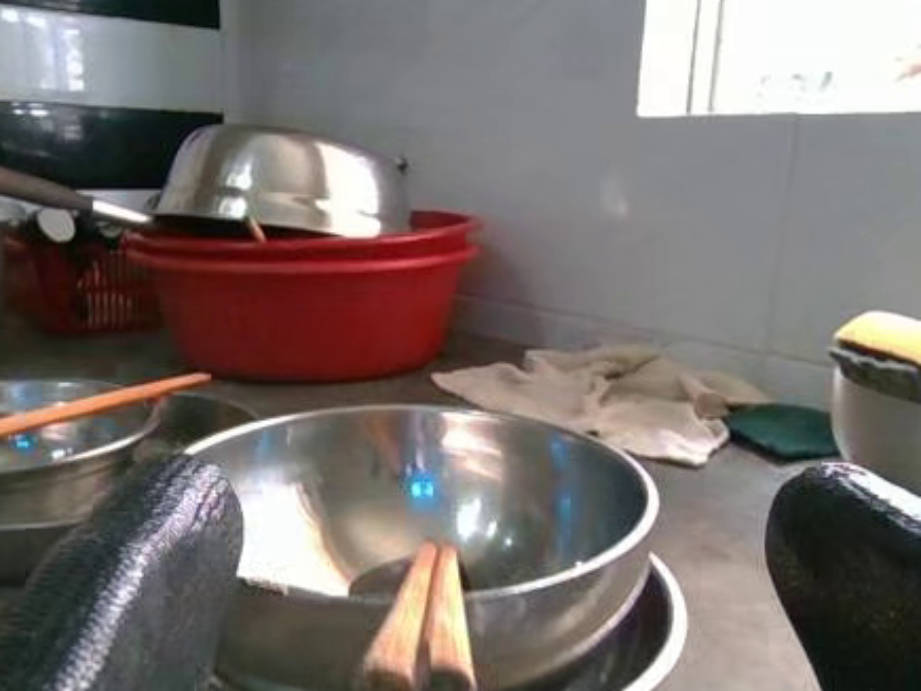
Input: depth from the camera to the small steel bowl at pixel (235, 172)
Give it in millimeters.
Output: ~612 millimetres
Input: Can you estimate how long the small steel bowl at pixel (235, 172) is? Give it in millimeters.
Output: ~175 millimetres
